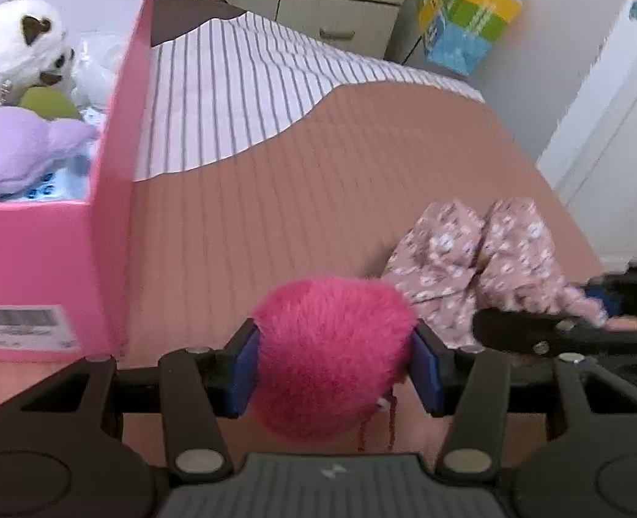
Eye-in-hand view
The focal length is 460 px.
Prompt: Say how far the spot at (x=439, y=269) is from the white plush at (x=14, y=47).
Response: About 29 centimeters, straight-line.

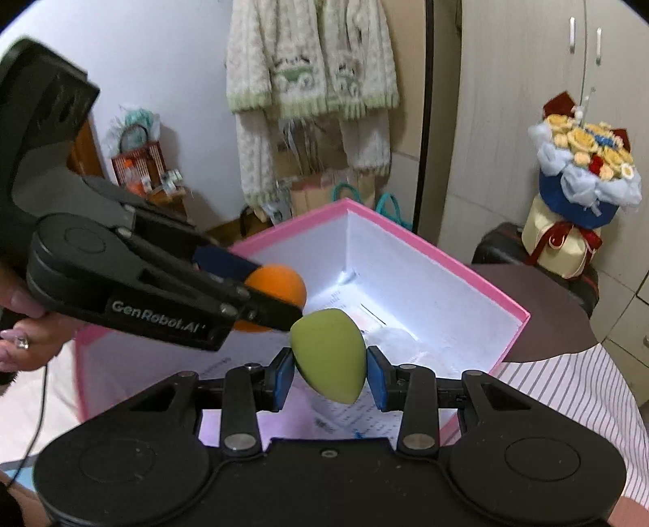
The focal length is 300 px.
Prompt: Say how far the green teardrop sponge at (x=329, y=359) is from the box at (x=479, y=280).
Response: About 14 centimeters, straight-line.

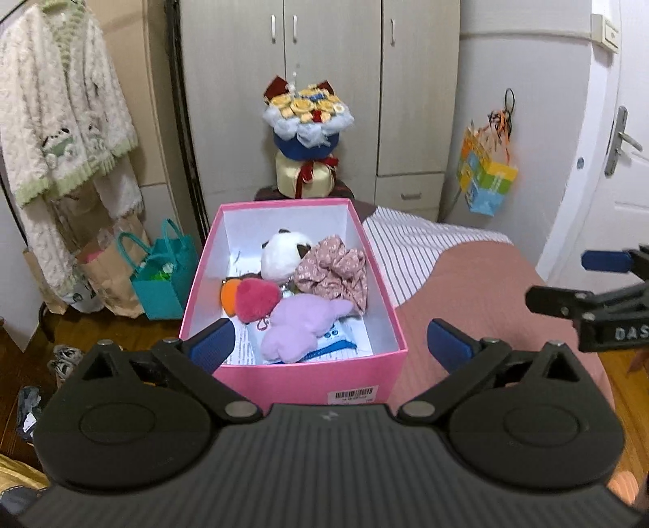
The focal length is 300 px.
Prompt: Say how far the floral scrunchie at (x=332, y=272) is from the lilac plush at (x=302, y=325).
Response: About 9 centimeters, straight-line.

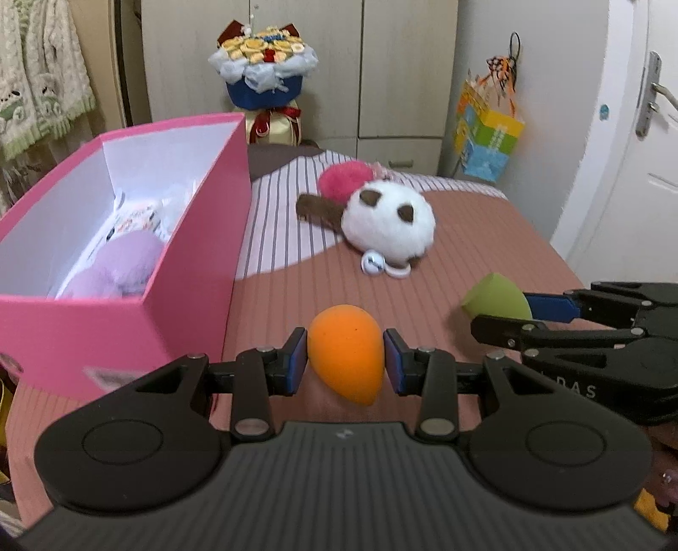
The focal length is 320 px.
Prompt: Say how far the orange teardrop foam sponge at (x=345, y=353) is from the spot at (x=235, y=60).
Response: About 73 centimeters, straight-line.

